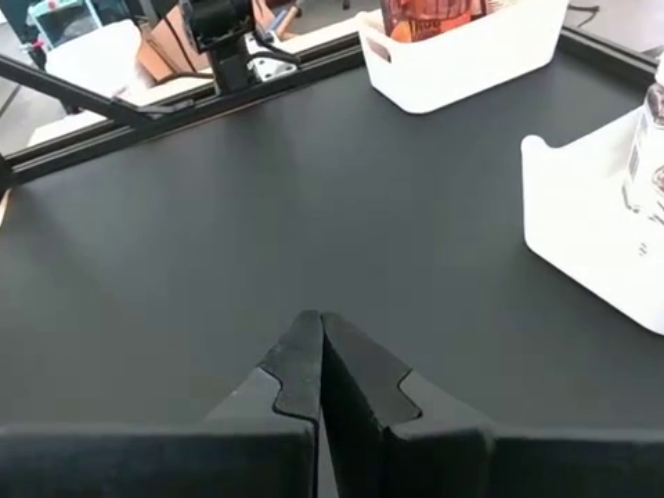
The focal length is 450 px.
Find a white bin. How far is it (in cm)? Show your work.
Location: (426, 74)
Opposite edges: (366, 64), (553, 50)
Size in pixels = sqrt((553 - 366)**2 + (64 - 50)**2) = 188 px
True size ~ 20.4 cm
Depth = focal length * true size / size in pixels = 450 * 20.4 / 188 = 48.8 cm
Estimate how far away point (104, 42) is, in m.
2.136
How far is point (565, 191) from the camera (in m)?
0.265
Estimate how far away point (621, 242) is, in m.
0.246
